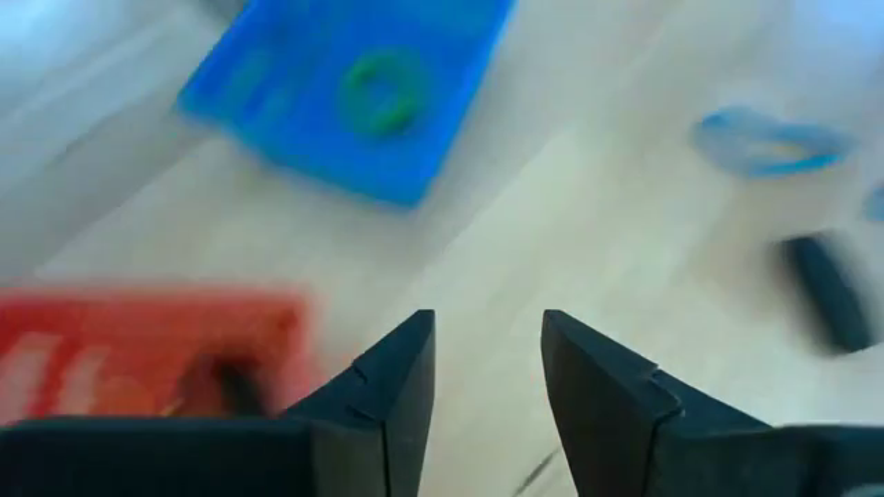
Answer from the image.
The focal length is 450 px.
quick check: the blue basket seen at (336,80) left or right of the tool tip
Pretty sure it's left.
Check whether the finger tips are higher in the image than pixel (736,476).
Yes.
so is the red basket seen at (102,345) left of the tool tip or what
Yes
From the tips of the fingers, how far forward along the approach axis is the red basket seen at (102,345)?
It's 67 millimeters.
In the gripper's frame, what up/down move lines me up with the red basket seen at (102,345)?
Move the gripper 47 millimeters down.
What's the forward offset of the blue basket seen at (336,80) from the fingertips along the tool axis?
About 180 millimeters.
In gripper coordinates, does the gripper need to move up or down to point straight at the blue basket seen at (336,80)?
Move up.
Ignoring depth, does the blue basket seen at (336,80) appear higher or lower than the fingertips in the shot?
In the shot, the blue basket seen at (336,80) appears higher than the fingertips.
